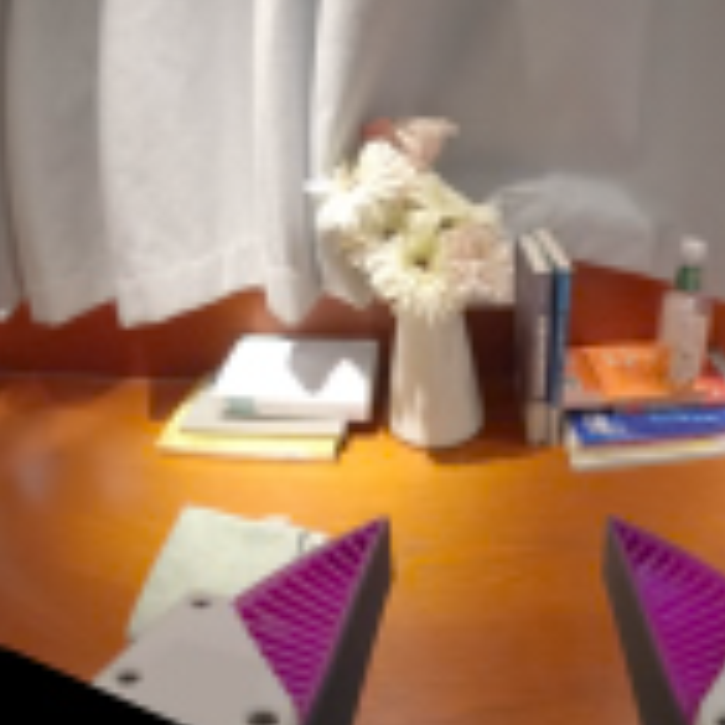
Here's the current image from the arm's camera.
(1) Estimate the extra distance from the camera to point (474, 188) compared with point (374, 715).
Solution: 30.7 cm.
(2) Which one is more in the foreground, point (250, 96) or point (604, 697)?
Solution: It's point (604, 697).
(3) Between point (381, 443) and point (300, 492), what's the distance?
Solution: Roughly 13.5 cm in a straight line.
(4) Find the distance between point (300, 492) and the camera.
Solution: Estimated at 66.0 cm.
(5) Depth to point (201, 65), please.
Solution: About 63.2 cm from the camera.
